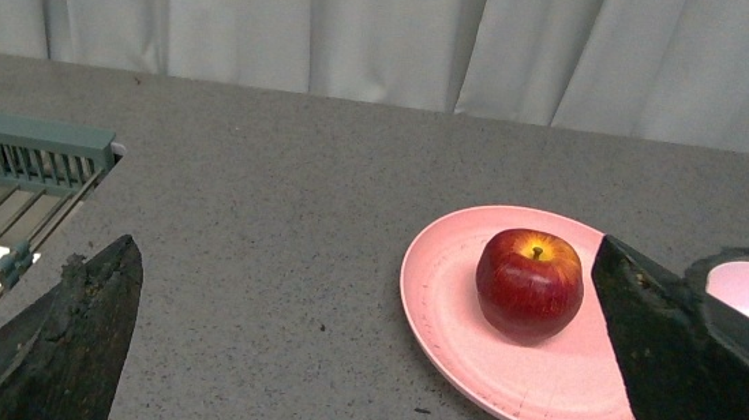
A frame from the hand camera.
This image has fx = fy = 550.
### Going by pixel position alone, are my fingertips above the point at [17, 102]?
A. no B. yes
A

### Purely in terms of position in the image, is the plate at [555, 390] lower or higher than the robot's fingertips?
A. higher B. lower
B

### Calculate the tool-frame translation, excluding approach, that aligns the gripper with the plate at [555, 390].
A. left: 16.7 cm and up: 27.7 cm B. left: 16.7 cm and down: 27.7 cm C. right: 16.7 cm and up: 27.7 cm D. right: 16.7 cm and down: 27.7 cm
D

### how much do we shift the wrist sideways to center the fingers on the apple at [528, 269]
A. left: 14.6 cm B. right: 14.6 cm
B

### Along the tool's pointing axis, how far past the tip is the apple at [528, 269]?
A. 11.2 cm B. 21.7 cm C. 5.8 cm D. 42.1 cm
B

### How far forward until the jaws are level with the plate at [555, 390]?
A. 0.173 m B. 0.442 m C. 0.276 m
A

